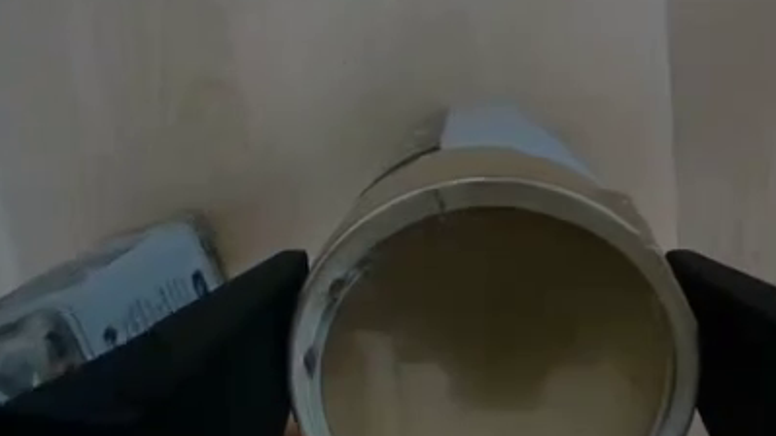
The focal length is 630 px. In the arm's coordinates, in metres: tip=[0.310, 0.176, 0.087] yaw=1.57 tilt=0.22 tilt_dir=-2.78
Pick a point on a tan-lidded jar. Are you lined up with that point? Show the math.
Tan-lidded jar: pixel (485, 339)
Going straight down, the gripper lands at: (489, 273)
Gap right in the picture ≈ -0.001 m
Gap up in the picture ≈ -0.003 m
Picture right, in the arm's axes = (cos(yaw), sin(yaw)) = (cos(1.57), sin(1.57)) = (0.001, 1.000)
Picture up, in the arm's axes = (-sin(yaw), cos(yaw)) = (-1.000, 0.001)
Move = gap right · picture right + gap up · picture up = -0.001 · (0.001, 1.000) + (-0.003) · (-1.000, 0.001) = (0.003, -0.001) m
Target = tip + move = (0.310, 0.176) + (0.003, -0.001) = (0.313, 0.175) m
Length of the move = √(0.003² + (-0.001)²) = 0.003 m
Lined up (within 0.02 m)? 0.003 < 0.02, so yes
